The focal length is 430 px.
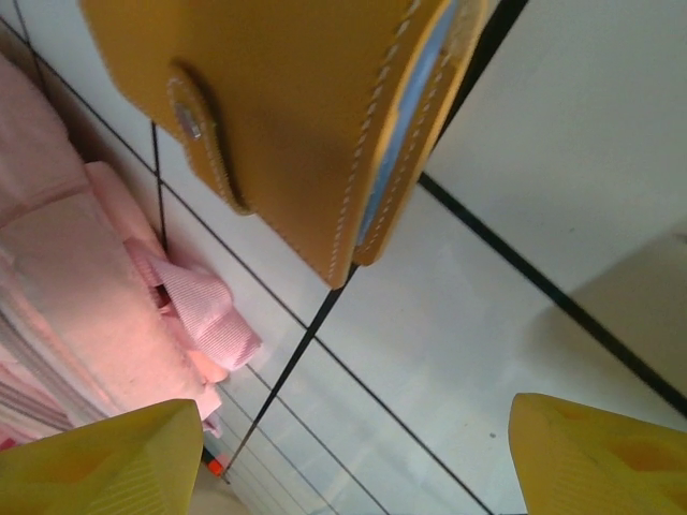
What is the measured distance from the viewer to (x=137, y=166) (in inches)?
7.88

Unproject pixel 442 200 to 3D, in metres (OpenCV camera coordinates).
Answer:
(0.022, -0.014, 0.094)

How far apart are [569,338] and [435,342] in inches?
1.57

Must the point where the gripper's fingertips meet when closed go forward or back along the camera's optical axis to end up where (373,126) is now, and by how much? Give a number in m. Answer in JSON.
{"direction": "back", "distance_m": 0.021}

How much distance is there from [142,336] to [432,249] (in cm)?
15.4

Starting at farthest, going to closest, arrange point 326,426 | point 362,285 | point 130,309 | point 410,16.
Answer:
point 326,426, point 130,309, point 362,285, point 410,16

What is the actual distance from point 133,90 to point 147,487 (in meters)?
0.110

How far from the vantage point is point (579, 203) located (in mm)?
75

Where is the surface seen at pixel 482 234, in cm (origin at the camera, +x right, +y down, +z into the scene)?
(3.0, -0.6, 9.2)

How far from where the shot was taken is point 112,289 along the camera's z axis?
18.7 centimetres

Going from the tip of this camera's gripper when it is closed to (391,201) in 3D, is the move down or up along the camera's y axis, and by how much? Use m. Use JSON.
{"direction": "up", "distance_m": 0.048}

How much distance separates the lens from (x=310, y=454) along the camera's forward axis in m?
0.282

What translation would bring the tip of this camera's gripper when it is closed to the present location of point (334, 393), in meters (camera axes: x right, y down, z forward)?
(-0.006, 0.026, 0.104)

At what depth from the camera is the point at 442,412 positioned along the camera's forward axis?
14.4 centimetres

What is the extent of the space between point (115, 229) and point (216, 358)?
0.267 ft

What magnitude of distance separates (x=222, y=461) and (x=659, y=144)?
0.671 meters

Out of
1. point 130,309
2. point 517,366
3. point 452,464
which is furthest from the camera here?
point 130,309

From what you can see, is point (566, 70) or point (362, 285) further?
point (362, 285)

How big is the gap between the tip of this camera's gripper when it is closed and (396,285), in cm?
4.2

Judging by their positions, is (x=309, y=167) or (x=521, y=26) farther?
(x=309, y=167)

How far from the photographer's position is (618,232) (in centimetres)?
7.3

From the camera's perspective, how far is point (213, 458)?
642 mm

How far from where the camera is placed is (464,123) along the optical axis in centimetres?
8.0

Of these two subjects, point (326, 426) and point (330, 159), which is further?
point (326, 426)

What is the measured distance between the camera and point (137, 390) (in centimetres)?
21.0

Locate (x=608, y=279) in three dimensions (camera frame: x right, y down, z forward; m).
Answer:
(0.050, 0.003, 0.079)

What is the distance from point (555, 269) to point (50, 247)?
19.2 cm
